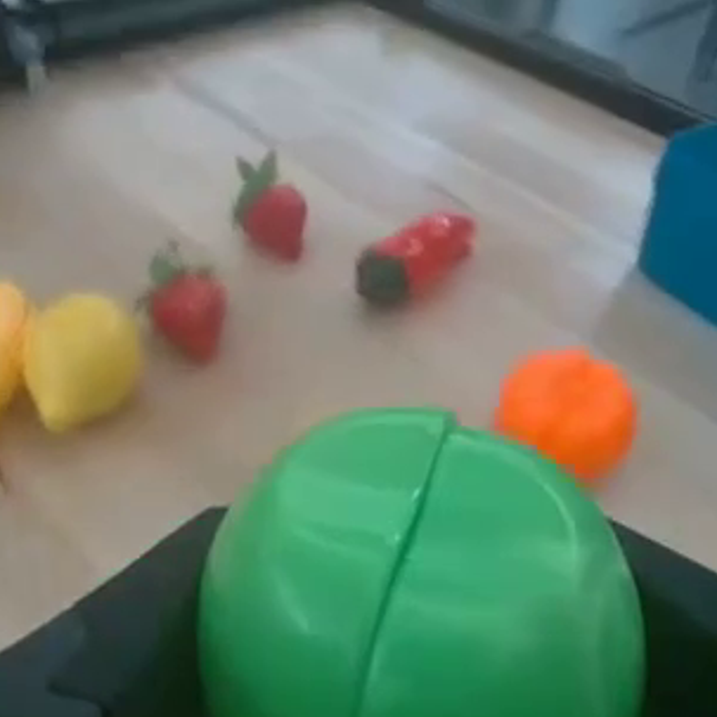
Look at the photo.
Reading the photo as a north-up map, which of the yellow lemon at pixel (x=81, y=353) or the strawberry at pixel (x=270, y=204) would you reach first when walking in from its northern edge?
the strawberry

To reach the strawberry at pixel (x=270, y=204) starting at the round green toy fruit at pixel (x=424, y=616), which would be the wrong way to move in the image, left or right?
right

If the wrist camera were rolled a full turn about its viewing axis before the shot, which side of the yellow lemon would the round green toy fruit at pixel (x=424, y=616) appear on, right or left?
right

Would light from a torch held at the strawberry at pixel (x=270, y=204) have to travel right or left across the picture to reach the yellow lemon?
left

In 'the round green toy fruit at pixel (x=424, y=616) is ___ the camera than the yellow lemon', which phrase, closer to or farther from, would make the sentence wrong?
farther from

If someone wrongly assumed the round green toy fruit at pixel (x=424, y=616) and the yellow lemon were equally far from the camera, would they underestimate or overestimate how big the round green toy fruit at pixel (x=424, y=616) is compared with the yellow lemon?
overestimate

